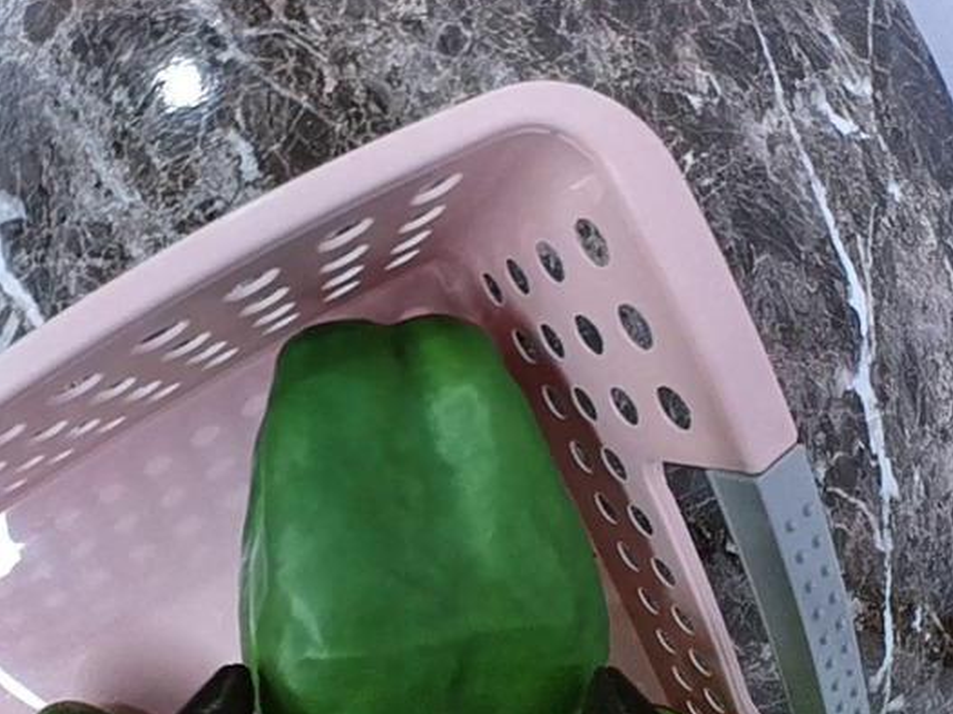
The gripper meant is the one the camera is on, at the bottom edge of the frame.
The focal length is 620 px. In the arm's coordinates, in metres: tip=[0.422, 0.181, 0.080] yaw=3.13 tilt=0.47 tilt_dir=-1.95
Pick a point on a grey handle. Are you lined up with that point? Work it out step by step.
Grey handle: pixel (774, 511)
Going straight down, the gripper lands at: (418, 700)
Gap right in the picture: about 0.052 m
Gap up in the picture: about 0.033 m
Picture right, in the arm's axes = (cos(yaw), sin(yaw)) = (cos(3.13), sin(3.13)) = (-1.000, 0.012)
Picture up, in the arm's axes = (-sin(yaw), cos(yaw)) = (-0.012, -1.000)
Move = gap right * picture right + gap up * picture up = 0.052 * (-1.000, 0.012) + 0.033 * (-0.012, -1.000) = (-0.052, -0.032) m
Target = tip + move = (0.422, 0.181) + (-0.052, -0.032) = (0.370, 0.149) m
Distance to move = sqrt((-0.052)^2 + (-0.032)^2) = 0.061 m
Lined up (within 0.02 m)? 0.061 >= 0.02, so no
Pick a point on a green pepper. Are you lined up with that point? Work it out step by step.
Green pepper: pixel (423, 611)
Going straight down, the gripper lands at: (418, 700)
Gap right in the picture: about 0.000 m
Gap up in the picture: about 0.018 m
Picture right, in the arm's axes = (cos(yaw), sin(yaw)) = (cos(3.13), sin(3.13)) = (-1.000, 0.012)
Picture up, in the arm's axes = (-sin(yaw), cos(yaw)) = (-0.012, -1.000)
Move = gap right * picture right + gap up * picture up = 0.000 * (-1.000, 0.012) + 0.018 * (-0.012, -1.000) = (0.000, -0.018) m
Target = tip + move = (0.422, 0.181) + (0.000, -0.018) = (0.422, 0.163) m
Distance to move = sqrt(0.000^2 + (-0.018)^2) = 0.018 m
Lined up (within 0.02 m)? 0.018 < 0.02, so yes
